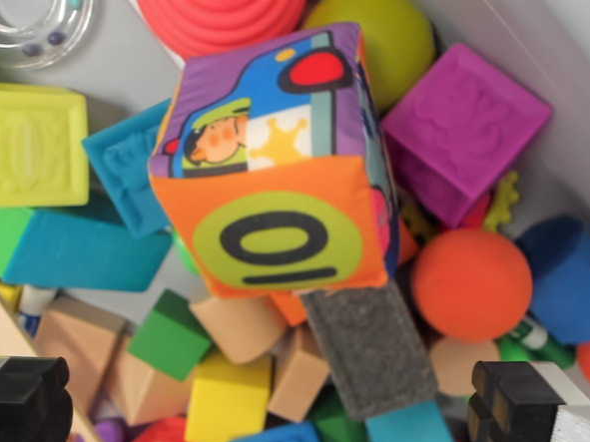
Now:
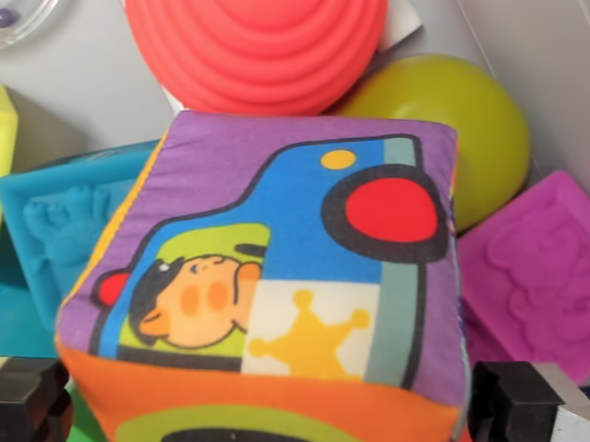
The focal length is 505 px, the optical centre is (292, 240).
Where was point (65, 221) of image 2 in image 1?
[131, 159]
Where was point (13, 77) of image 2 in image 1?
[69, 80]
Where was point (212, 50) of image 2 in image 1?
[198, 15]
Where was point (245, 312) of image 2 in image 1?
[243, 137]
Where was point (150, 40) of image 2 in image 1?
[159, 20]
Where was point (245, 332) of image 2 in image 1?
[245, 147]
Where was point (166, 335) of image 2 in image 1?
[205, 158]
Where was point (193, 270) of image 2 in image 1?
[212, 127]
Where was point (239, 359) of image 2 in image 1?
[245, 162]
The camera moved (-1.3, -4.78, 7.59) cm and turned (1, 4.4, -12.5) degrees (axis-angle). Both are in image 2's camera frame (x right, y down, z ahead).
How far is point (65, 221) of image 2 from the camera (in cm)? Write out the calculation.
Match in image 1: (131, 159)
Lens distortion: small
Without the rotation = (131, 159) rotated by (-1, -4.4, 12.5) degrees = (109, 128)
Shift in y = 128 - 221 = -93 px
Pixels from centre = 128 - 240 = -112 px
Depth = (focal length * move down - pixels from centre * move ahead) / shift = (505 * (-4.78) - (-112) * 7.59) / (-93) = (-2413.9 - (-850.08)) / (-93) = -1563.82 / (-93) = 16.8 cm
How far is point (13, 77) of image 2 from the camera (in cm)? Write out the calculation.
Match in image 1: (69, 80)
Lens distortion: small
Without the rotation = (69, 80) rotated by (-1, -4.4, 12.5) degrees = (64, 34)
Shift in x = 64 - 13 = 51 px
Pixels from centre = 64 - 292 = -228 px
Depth = (focal length * move right - pixels from centre * move ahead) / shift = (505 * (-1.3) - (-228) * 7.59) / 51 = (-656.5 - (-1730.52)) / 51 = 1074.02 / 51 = 21.1 cm
